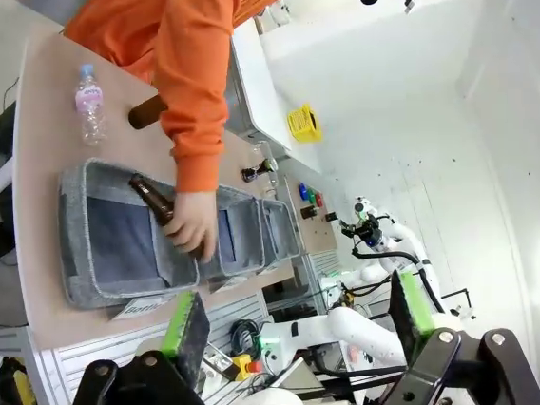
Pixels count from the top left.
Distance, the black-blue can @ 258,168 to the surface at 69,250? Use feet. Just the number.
2.9
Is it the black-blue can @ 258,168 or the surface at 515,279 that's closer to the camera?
black-blue can @ 258,168
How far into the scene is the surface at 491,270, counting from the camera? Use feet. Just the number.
10.5
